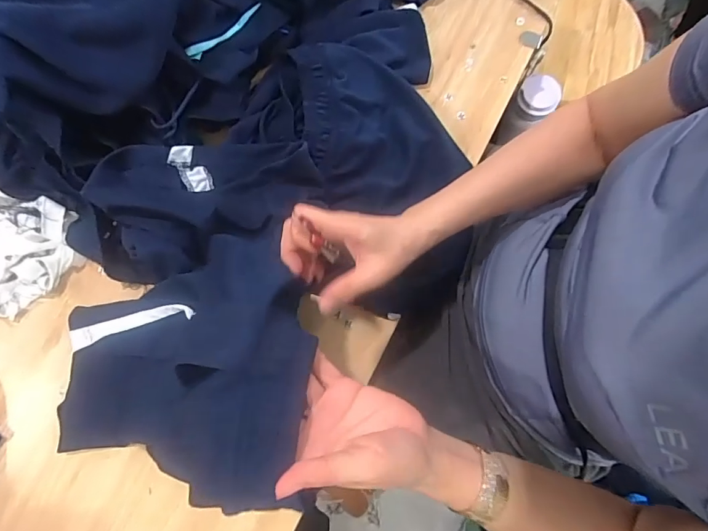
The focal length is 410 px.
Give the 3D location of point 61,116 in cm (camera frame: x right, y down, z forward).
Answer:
(-30.7, -15.7, 43.4)

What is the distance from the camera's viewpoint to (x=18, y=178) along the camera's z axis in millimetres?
488

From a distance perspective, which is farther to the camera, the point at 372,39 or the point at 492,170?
the point at 372,39

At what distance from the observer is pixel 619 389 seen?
23.6 centimetres

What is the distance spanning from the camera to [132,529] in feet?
1.48

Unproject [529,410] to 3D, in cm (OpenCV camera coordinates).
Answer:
(17.6, 14.5, 41.5)

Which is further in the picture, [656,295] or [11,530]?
[11,530]

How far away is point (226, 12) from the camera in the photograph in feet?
1.56

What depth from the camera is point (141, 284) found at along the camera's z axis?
0.50 m

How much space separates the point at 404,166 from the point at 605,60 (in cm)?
56.2

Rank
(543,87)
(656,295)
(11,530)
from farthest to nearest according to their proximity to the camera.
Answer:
(543,87) → (11,530) → (656,295)

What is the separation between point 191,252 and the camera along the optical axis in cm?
45.4

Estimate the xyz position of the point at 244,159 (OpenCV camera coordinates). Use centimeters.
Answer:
(-13.0, -12.5, 48.8)

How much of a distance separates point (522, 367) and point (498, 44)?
42.8cm

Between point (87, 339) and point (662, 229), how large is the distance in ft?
1.78

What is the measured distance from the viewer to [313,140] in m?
0.48

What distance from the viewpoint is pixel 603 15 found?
0.77m

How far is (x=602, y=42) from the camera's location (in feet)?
2.54

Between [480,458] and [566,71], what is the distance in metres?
0.75

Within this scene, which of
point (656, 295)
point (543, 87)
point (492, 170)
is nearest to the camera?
point (656, 295)

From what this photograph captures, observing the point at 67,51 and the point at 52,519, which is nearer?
the point at 67,51

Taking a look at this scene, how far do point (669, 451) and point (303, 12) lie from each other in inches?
22.37

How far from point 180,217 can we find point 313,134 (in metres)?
0.17
